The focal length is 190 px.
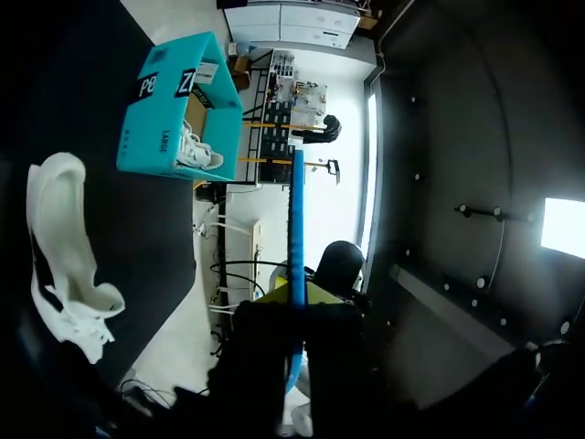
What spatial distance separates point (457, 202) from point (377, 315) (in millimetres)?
2657

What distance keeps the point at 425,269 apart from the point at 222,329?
3.85m

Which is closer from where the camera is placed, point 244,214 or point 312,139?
point 312,139

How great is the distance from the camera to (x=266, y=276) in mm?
3271

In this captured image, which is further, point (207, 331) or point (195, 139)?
point (207, 331)

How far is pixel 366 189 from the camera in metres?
3.33

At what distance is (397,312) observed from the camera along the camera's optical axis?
120.82 inches

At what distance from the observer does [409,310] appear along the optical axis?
2741mm

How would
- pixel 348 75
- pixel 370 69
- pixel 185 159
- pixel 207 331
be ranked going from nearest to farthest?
1. pixel 185 159
2. pixel 207 331
3. pixel 370 69
4. pixel 348 75

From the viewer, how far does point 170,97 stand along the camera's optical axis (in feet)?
0.74

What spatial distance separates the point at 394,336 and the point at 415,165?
3.35 m

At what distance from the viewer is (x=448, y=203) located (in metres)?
2.23

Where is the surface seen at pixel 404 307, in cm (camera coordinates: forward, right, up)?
(290.0, 201.1, -173.8)

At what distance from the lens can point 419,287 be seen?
2.26 metres

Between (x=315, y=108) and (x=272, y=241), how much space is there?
249.4cm

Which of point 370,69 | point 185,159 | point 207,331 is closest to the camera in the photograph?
point 185,159

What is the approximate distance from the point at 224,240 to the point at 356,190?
253.2cm

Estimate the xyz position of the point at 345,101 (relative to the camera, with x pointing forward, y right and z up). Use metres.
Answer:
(3.140, 0.915, 2.175)

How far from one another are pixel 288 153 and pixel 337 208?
1.31 metres

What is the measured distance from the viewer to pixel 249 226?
3221mm

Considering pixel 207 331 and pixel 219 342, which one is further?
pixel 219 342

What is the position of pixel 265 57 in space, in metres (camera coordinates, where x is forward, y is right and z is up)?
(2.497, -0.553, 2.760)

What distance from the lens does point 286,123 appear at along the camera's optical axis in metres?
2.58
